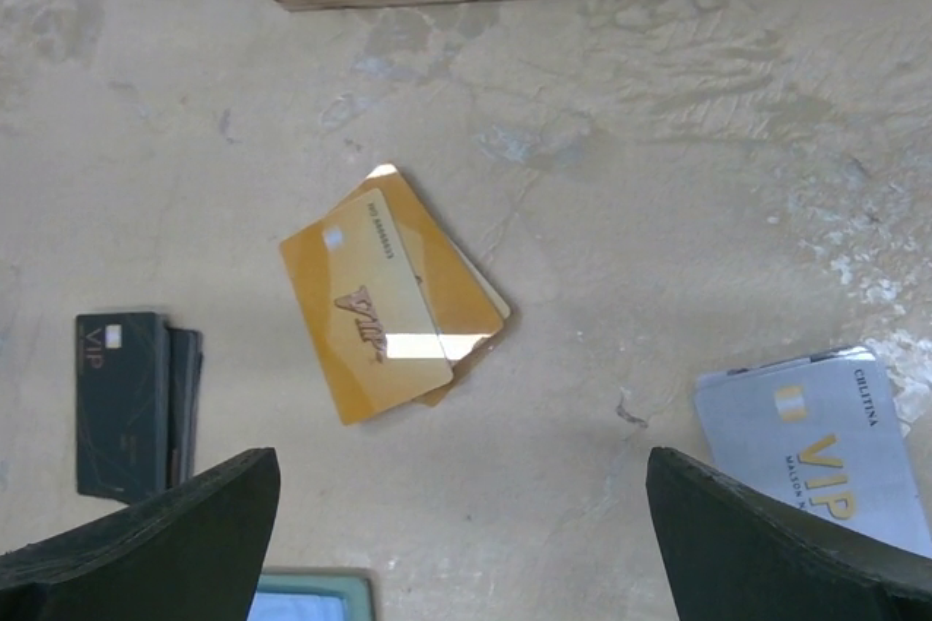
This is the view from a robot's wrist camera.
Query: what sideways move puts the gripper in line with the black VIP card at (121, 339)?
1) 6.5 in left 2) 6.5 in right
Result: 1)
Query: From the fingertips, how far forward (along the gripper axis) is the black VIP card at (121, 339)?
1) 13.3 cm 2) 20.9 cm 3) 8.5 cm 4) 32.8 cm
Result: 1)
